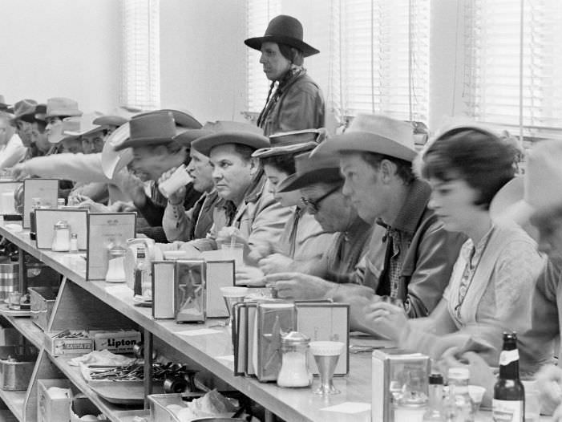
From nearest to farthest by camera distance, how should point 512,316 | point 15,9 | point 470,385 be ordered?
point 470,385
point 512,316
point 15,9

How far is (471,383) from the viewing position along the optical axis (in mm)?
3828

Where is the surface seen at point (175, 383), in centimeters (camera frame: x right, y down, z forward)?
(-36, 58, 632)

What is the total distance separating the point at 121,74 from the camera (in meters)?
22.2

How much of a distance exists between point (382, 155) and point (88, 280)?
1.96 m

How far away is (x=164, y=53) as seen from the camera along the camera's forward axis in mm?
18172

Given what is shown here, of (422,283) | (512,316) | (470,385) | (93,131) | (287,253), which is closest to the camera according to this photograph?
(470,385)

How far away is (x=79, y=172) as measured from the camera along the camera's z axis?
1145cm

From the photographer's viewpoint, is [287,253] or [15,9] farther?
[15,9]

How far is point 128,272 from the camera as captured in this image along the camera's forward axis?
7.21 m

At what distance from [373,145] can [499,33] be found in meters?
2.81

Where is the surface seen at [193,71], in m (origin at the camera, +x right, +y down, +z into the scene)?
(-0.79, -1.26, 16.99)

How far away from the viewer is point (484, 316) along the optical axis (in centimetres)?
477

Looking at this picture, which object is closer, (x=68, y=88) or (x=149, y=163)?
(x=149, y=163)

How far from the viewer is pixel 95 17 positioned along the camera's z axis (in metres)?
22.2

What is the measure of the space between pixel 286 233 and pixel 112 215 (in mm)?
739

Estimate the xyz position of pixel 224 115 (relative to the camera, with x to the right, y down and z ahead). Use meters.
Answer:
(-0.48, -0.83, 16.15)

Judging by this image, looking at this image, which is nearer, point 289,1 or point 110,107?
point 289,1

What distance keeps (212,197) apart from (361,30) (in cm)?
251

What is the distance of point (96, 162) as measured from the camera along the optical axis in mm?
11433

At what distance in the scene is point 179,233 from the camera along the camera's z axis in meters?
9.87

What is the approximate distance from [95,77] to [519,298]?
1797cm

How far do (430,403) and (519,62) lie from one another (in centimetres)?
503
